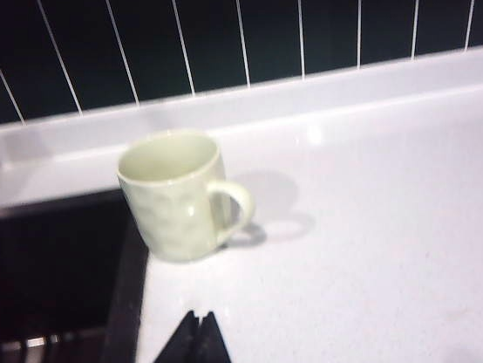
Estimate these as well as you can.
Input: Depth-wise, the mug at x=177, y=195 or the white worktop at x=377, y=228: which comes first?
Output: It looks like the mug is nearer.
